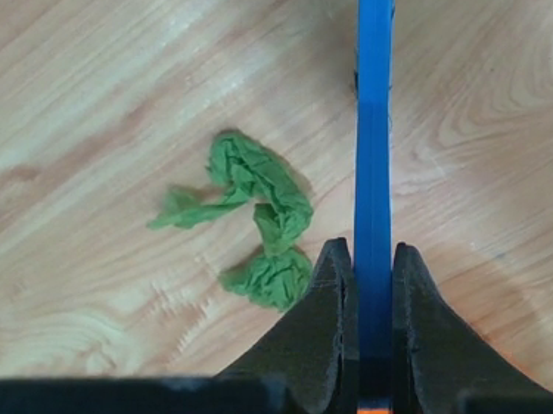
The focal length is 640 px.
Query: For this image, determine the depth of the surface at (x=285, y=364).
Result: 81 millimetres.
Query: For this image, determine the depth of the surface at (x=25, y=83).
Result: 270 millimetres.
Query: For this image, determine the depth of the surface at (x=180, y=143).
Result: 271 millimetres.
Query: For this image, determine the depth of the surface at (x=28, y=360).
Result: 333 millimetres.
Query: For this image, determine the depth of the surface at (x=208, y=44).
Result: 251 millimetres.
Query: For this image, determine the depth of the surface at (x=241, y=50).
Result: 251 millimetres.
